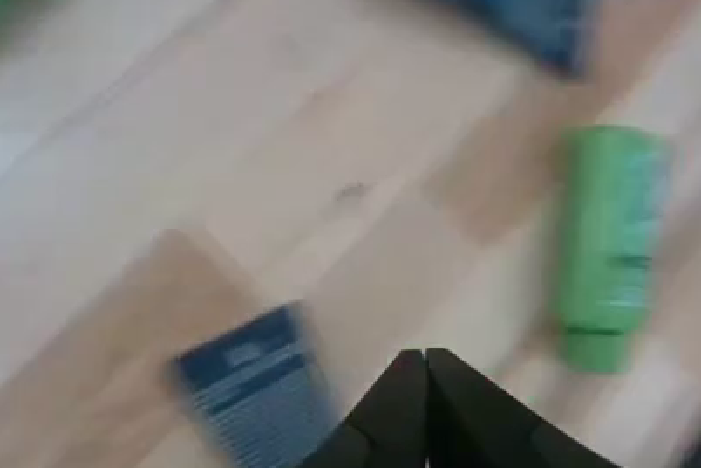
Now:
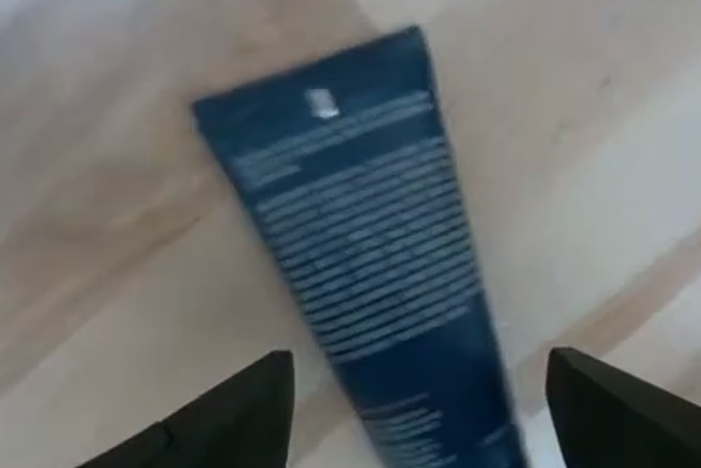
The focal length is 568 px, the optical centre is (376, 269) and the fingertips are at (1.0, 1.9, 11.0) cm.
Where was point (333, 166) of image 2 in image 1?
[257, 388]
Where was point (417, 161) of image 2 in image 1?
[295, 381]
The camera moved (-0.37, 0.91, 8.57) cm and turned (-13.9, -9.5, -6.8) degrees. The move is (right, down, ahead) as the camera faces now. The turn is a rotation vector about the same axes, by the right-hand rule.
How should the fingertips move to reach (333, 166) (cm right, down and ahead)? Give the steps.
In image 1: (257, 388)
Lens distortion: small
With the camera's turn undone = (257, 388) rotated by (13.9, 9.5, 6.8) degrees = (350, 239)
Parallax in y = 239 − 166 = 73 px
Pixels from centre = 239 − 269 = -30 px
Depth = (focal length × move down − pixels from centre × move ahead) ÷ parallax = (568 × 0.91 − (-30) × 8.57) ÷ 73 = (516.88 − (-257.1)) ÷ 73 = 773.98 ÷ 73 = 10.6 cm
Right of the camera = (x − centre x) × depth ÷ focal length = (333 − 376) × 10.6 ÷ 568 = -0.8 cm
Down from the camera = (y − centre y) × depth ÷ focal length = (166 − 269) × 10.6 ÷ 568 = -1.9 cm
From the fingertips = (right, down, depth) − fingertips = (-0.8, -1.9, 10.6) − (1.0, 1.9, 11.0) = (-1.8, -3.8, -0.4) cm
Between the fingers? no
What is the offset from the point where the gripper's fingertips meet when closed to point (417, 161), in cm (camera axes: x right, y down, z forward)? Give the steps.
In image 1: (295, 381)
Lens distortion: small
With the camera's turn undone = (295, 381) rotated by (13.9, 9.5, 6.8) degrees = (386, 237)
Parallax in y = 237 − 161 = 76 px
Pixels from centre = 237 − 269 = -32 px
Depth = (focal length × move down − pixels from centre × move ahead) ÷ parallax = (568 × 0.91 − (-32) × 8.57) ÷ 76 = (516.88 − (-274.24)) ÷ 76 = 791.12 ÷ 76 = 10.4 cm
Right of the camera = (x − centre x) × depth ÷ focal length = (417 − 376) × 10.4 ÷ 568 = 0.8 cm
Down from the camera = (y − centre y) × depth ÷ focal length = (161 − 269) × 10.4 ÷ 568 = -2.0 cm
From the fingertips = (right, down, depth) − fingertips = (0.8, -2.0, 10.4) − (1.0, 1.9, 11.0) = (-0.2, -3.9, -0.6) cm
Between the fingers? no
